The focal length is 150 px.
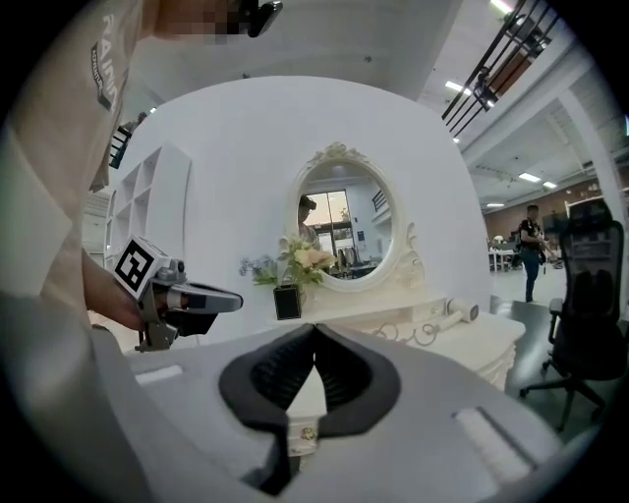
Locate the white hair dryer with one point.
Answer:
[454, 312]

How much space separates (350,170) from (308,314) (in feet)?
2.364

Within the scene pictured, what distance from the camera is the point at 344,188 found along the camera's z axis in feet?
2.389

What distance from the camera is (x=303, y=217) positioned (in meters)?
0.716

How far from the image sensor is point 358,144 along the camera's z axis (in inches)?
27.27

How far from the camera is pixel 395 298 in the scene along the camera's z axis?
0.610m

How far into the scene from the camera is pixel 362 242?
710 millimetres

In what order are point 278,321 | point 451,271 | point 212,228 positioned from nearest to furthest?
point 278,321 < point 451,271 < point 212,228

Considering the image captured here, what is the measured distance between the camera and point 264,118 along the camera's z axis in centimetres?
76.8

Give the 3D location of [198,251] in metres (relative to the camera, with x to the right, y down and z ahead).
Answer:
(-0.695, 0.016, 0.747)

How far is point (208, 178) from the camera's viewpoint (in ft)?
2.543

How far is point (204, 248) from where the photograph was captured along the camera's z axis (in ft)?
2.434

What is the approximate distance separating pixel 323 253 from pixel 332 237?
18.9cm

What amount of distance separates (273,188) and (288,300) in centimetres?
55.3

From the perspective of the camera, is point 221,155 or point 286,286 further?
point 221,155

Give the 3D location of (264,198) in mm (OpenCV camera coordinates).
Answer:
(-261, -260, 722)

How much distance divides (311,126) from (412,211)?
74.4cm

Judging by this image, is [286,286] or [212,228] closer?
[286,286]
